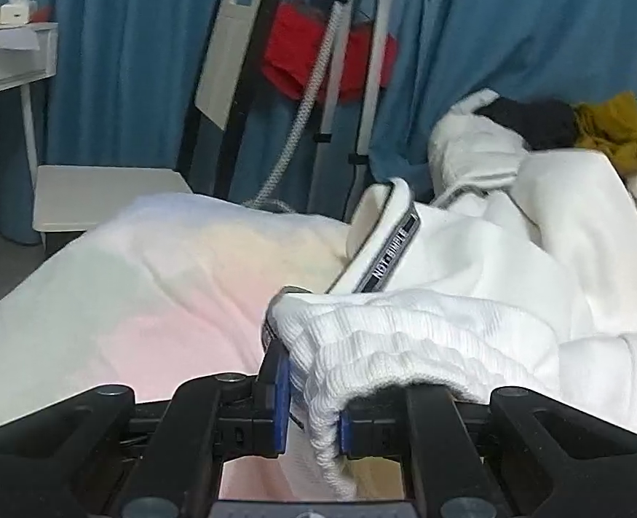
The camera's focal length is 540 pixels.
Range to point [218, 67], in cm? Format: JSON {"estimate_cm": 133.2}
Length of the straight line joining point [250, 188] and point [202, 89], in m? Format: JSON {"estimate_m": 0.372}
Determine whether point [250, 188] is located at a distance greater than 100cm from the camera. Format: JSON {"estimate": true}
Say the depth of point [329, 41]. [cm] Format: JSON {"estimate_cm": 136.7}
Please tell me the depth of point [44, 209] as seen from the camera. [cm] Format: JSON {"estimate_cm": 112.8}
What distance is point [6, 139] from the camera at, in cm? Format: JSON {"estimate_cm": 169.0}
